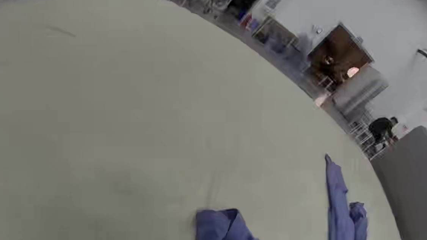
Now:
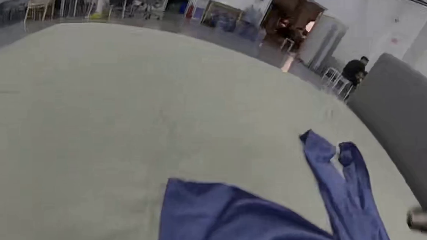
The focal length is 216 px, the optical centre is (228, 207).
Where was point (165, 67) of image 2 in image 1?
[232, 71]
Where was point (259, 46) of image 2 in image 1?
[300, 75]
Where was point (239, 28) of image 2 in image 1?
[287, 52]
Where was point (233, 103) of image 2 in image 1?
[290, 136]
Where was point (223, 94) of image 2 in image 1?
[282, 123]
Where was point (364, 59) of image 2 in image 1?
[394, 120]
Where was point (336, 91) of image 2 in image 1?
[358, 142]
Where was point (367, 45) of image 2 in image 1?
[400, 106]
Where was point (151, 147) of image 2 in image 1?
[217, 162]
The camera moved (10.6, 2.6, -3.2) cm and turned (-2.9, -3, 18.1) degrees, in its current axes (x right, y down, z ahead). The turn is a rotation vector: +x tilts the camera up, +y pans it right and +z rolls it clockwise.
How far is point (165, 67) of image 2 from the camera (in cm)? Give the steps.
Match in image 1: (232, 71)
Lens distortion: too large to triangulate
Estimated depth ≈ 55.6 cm
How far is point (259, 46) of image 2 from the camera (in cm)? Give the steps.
Match in image 1: (300, 75)
Lens distortion: too large to triangulate
Estimated depth ≈ 451.3 cm
